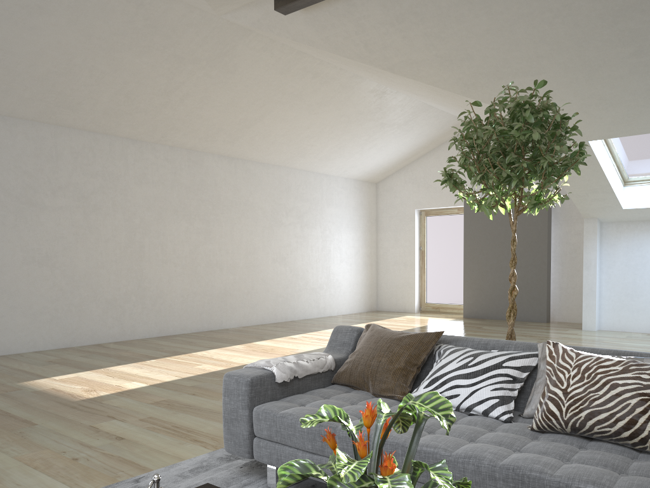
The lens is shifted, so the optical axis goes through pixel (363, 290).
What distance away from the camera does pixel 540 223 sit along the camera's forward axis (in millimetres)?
9763

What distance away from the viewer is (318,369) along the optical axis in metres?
2.96

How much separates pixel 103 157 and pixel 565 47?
578cm

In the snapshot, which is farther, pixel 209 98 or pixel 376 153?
pixel 376 153

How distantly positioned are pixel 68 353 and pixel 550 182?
19.6 feet

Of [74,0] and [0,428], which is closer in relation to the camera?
[0,428]

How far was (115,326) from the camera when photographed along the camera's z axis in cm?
764

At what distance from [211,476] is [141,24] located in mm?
4965

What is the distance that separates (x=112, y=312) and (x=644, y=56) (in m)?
6.90

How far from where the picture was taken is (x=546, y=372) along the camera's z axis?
2.25 metres

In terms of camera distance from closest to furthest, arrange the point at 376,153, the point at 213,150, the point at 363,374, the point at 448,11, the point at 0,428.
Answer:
the point at 363,374
the point at 0,428
the point at 448,11
the point at 213,150
the point at 376,153

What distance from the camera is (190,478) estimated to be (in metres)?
2.77

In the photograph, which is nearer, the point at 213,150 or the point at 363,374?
the point at 363,374

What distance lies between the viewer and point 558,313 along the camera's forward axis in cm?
996

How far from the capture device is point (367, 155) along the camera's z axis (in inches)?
420

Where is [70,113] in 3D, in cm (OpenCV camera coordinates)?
(-355, -215, 683)

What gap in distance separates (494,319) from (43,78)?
7.78 m

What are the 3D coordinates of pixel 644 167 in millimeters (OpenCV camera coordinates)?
(3804, -1671, 7638)

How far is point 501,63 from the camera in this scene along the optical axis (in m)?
5.72

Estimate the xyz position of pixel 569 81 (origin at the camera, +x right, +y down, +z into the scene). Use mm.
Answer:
(2098, -2138, 5764)

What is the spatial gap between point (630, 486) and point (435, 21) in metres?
4.87

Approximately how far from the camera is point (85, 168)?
726 cm

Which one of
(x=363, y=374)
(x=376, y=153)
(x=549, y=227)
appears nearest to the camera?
(x=363, y=374)
